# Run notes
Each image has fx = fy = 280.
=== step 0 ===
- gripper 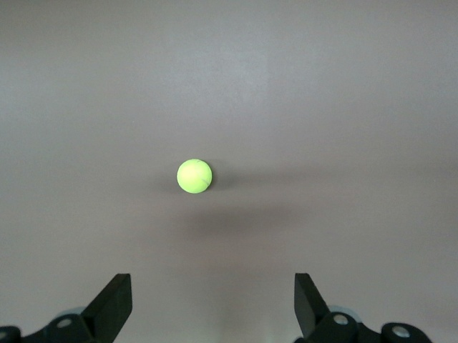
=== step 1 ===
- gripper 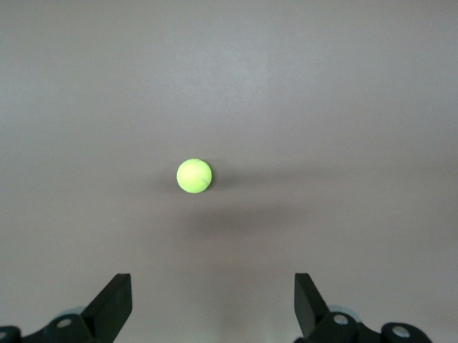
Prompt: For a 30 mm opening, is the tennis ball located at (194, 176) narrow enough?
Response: no

